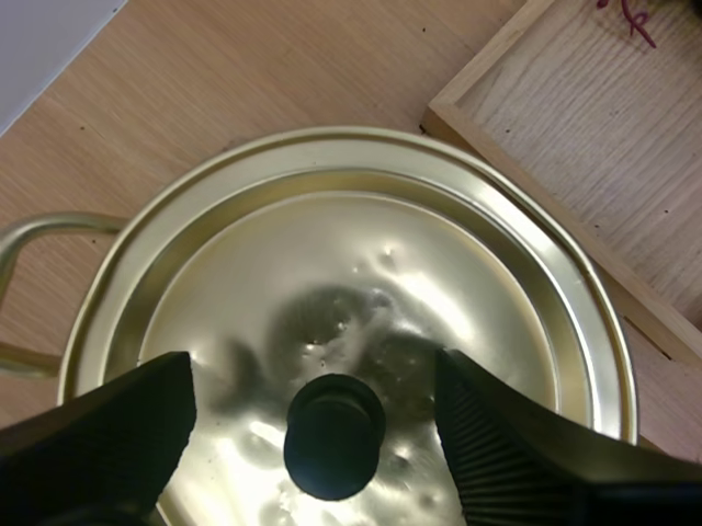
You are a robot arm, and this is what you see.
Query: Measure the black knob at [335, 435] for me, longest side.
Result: 3.2 centimetres
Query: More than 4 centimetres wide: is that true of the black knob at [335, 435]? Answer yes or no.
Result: no
